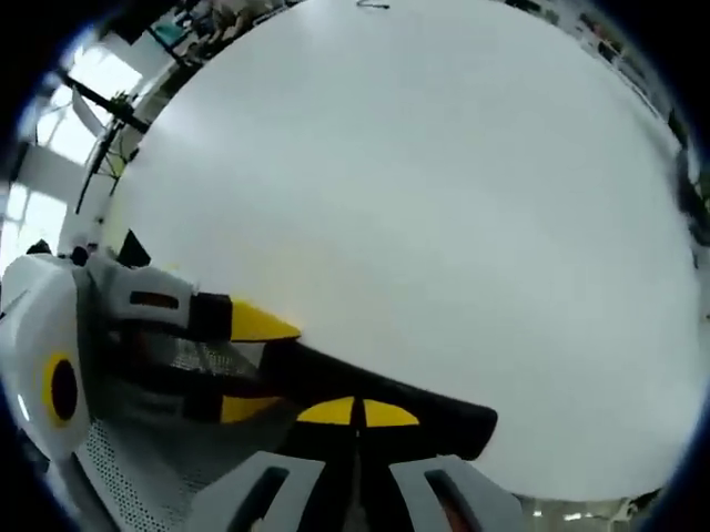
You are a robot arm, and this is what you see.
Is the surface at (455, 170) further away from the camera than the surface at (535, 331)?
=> Yep.
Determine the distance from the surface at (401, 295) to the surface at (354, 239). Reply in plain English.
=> approx 4.8 centimetres
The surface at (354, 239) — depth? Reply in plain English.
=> I'd say 15.4 centimetres.
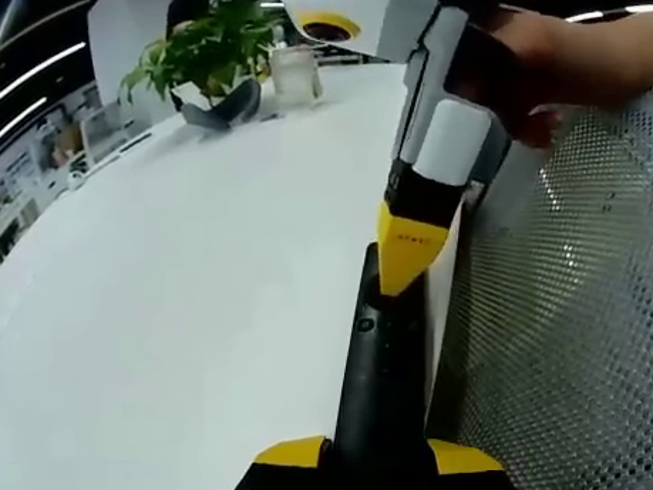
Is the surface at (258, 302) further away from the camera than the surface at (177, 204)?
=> Nope.
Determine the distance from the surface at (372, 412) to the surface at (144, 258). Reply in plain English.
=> approx 26.4 centimetres
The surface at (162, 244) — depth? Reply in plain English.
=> I'd say 27.6 centimetres.
